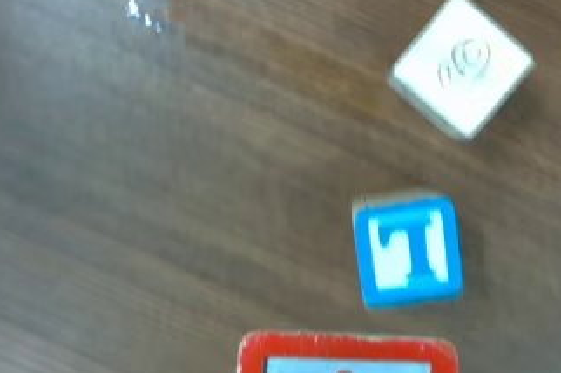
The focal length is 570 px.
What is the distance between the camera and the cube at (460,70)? 16.4 centimeters
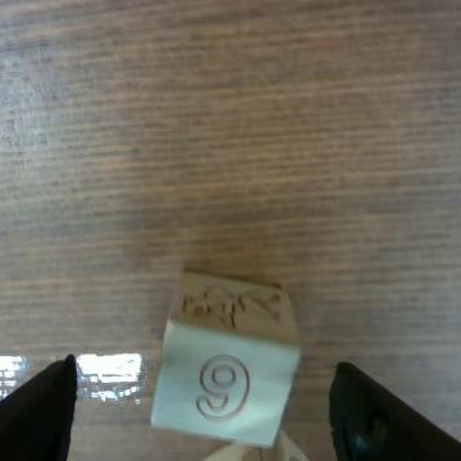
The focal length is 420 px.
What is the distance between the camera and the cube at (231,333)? 9.0 centimeters
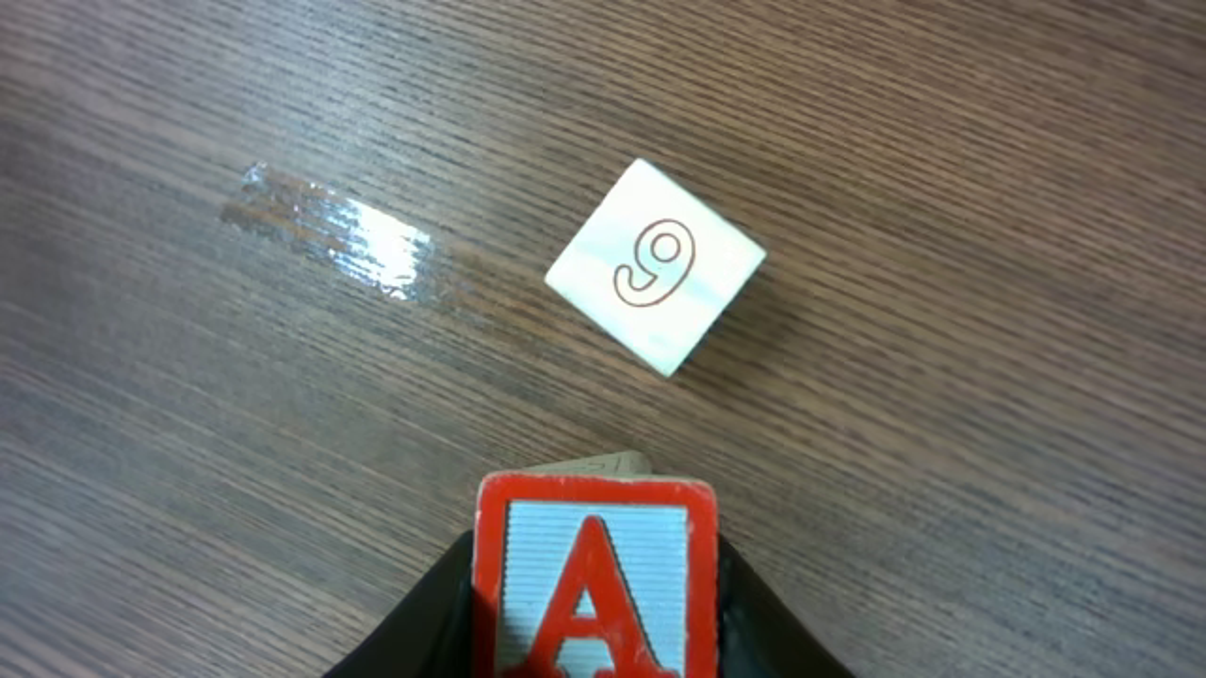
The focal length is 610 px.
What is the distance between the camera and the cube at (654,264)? 11.2 centimeters
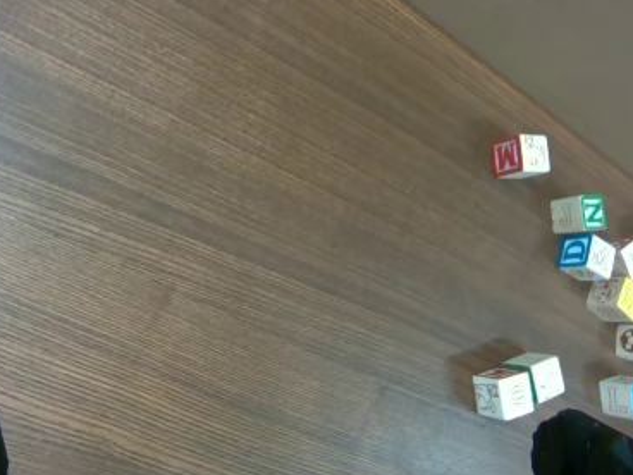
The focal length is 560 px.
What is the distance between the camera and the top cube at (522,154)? 43.9 centimeters
